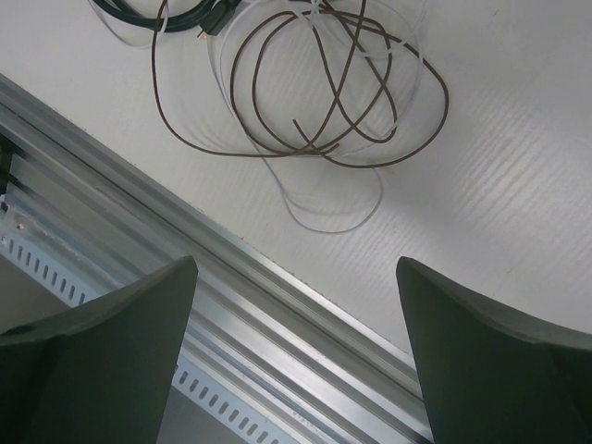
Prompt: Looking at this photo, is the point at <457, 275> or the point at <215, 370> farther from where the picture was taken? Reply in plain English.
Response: For the point at <457, 275> versus the point at <215, 370>, the deeper object is the point at <215, 370>.

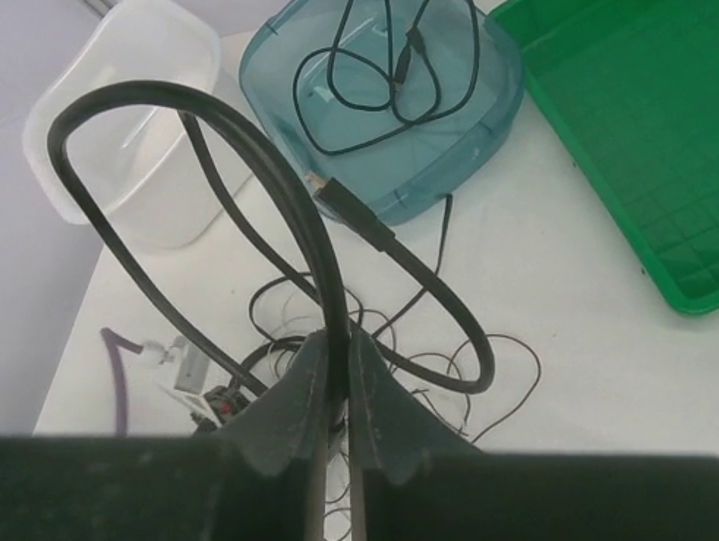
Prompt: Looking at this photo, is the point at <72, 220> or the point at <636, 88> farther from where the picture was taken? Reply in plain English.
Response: For the point at <72, 220> versus the point at <636, 88>, the deeper object is the point at <72, 220>.

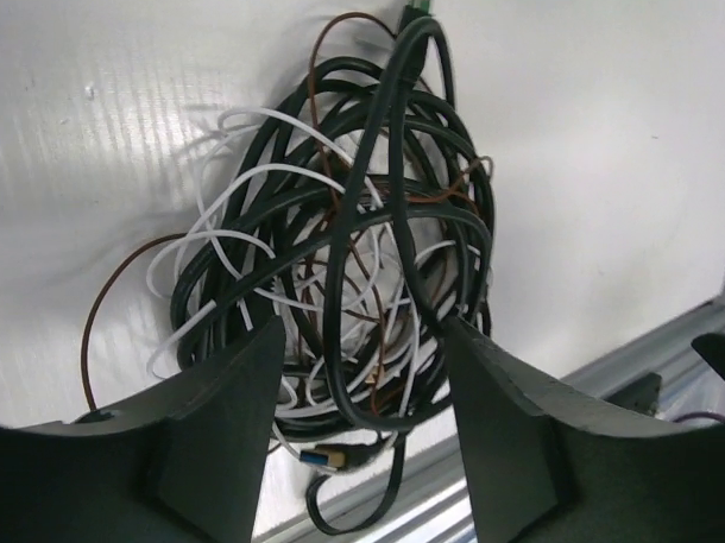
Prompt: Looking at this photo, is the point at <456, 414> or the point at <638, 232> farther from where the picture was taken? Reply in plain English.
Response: For the point at <456, 414> versus the point at <638, 232>, the deeper object is the point at <638, 232>.

